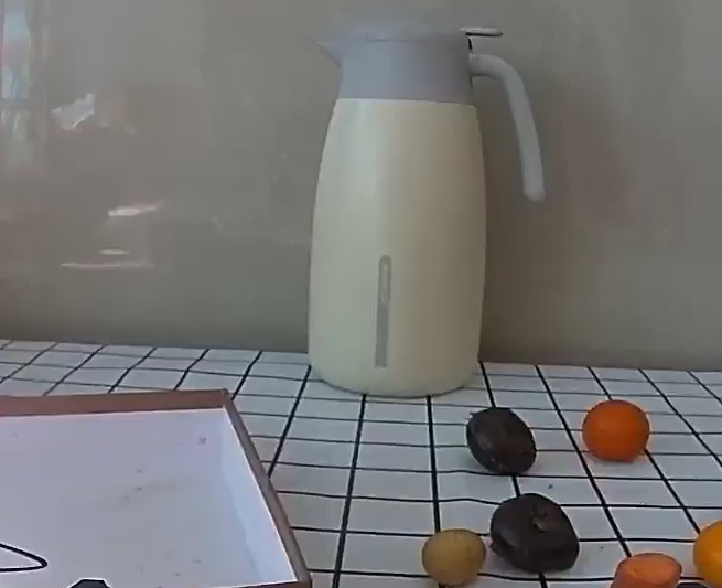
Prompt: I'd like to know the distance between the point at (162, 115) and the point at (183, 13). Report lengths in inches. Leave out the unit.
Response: 3.7

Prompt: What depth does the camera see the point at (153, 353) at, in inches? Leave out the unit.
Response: 27.0

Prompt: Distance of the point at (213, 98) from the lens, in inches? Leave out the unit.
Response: 27.8

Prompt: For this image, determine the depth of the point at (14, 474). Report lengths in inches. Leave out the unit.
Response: 16.7

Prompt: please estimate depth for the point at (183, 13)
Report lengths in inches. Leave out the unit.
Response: 27.4

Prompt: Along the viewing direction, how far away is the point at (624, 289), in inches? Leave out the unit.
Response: 27.9

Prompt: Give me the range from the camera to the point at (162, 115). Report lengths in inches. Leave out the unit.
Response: 28.1

